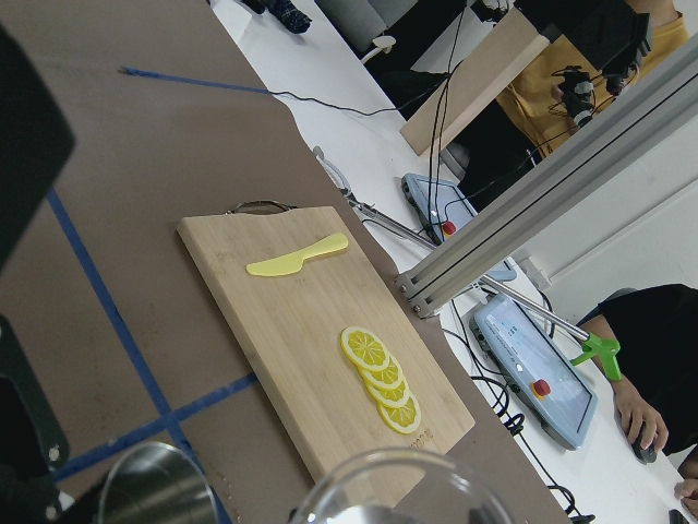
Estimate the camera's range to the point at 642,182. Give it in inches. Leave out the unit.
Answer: 86.0
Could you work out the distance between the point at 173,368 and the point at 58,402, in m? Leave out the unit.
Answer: 0.089
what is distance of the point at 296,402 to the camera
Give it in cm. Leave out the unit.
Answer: 45.0
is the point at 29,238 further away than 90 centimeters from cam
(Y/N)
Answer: N
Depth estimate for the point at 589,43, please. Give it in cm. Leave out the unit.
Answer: 105.7
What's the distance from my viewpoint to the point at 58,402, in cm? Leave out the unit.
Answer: 34.5
